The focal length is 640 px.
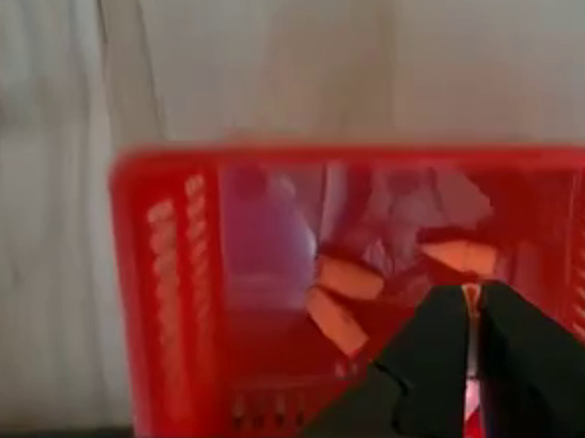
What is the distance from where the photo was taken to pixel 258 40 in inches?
8.40

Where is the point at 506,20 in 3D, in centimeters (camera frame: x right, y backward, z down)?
(7.2, -20.7, -6.7)

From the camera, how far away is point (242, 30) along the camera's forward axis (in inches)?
8.36

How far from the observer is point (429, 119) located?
0.22 m

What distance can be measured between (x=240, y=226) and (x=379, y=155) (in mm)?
71

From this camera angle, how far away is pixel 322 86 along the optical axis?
218 millimetres

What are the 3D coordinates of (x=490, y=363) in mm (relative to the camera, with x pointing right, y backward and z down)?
(26, -81, 19)

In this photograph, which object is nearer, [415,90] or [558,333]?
[558,333]

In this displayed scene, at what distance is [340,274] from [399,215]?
29 mm

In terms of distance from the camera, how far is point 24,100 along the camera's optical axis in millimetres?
223

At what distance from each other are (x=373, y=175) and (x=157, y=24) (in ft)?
0.28

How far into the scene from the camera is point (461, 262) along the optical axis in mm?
224

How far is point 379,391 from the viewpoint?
6.7 centimetres

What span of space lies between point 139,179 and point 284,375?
4.30 inches

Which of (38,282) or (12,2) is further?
(38,282)

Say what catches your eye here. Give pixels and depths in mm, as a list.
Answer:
- red bin [415, 189]: 220 mm

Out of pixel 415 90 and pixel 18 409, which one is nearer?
pixel 415 90

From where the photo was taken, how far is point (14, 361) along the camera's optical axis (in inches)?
10.13
